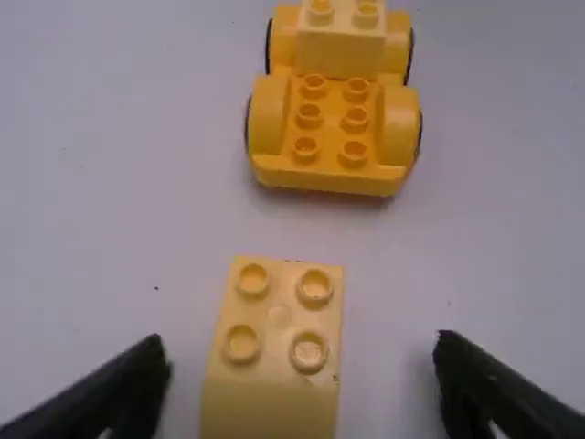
would 90 millimeters of forward travel leave the gripper short of the paler yellow brick @ (343, 44)

no

Compute the x-y correction (gripper frame, no approach) needed to point the gripper at the paler yellow brick @ (343, 44). Answer in mm.

15 right / 74 up

